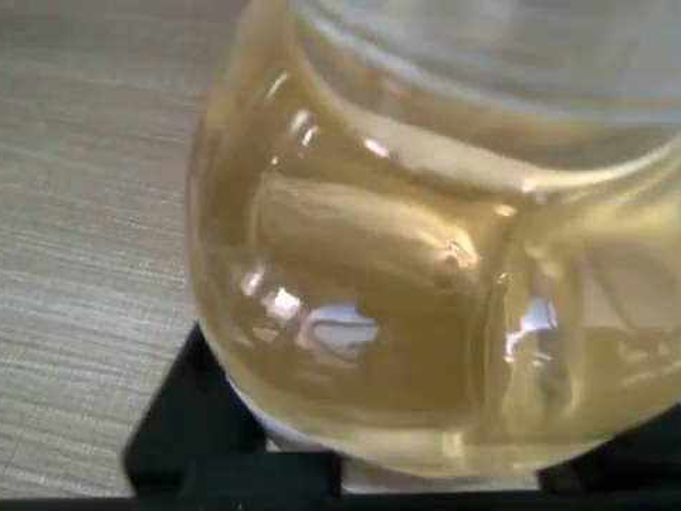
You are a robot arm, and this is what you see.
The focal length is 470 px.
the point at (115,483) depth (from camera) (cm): 16.2
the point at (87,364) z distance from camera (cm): 18.3
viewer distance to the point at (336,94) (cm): 21.3
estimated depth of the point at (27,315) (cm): 19.4
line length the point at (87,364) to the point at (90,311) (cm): 2.3
